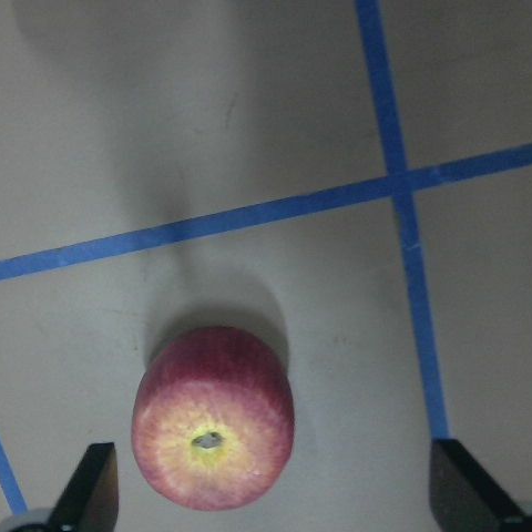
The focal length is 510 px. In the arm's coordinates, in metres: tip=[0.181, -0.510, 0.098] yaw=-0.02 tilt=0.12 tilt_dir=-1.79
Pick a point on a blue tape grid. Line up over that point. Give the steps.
Blue tape grid: at (400, 183)
Spot straight below the gripper: (263, 372)
Offset right in the picture ≈ 0.066 m
Offset up in the picture ≈ 0.074 m
Picture right, in the arm's axes = (cos(yaw), sin(yaw)) = (cos(-0.02), sin(-0.02)) = (1.000, -0.020)
Picture up, in the arm's axes = (-sin(yaw), cos(yaw)) = (0.020, 1.000)
Move = offset right * picture right + offset up * picture up = 0.066 * (1.000, -0.020) + 0.074 * (0.020, 1.000) = (0.067, 0.073) m
Target = tip + move = (0.181, -0.510) + (0.067, 0.073) = (0.248, -0.437) m
Distance to move = sqrt(0.067^2 + 0.073^2) = 0.099 m
Already lined up (within 0.02 m)? 0.099 >= 0.02, so no
